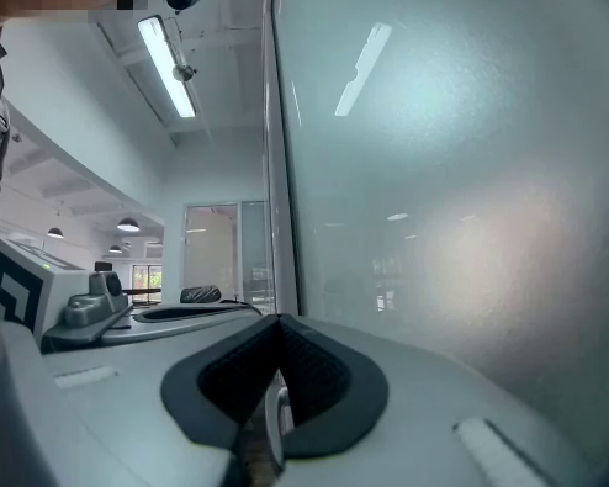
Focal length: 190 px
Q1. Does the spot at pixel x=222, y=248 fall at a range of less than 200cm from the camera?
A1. No.

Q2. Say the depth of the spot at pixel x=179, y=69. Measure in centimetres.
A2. Around 105.9cm.

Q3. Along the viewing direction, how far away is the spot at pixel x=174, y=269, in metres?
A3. About 2.629m from the camera.

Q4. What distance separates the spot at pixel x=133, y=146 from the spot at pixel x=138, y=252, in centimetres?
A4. Looks like 236.9cm.

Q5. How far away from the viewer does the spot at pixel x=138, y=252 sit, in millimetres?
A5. That's 3173mm.

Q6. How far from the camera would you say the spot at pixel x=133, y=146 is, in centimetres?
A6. Around 187.5cm.

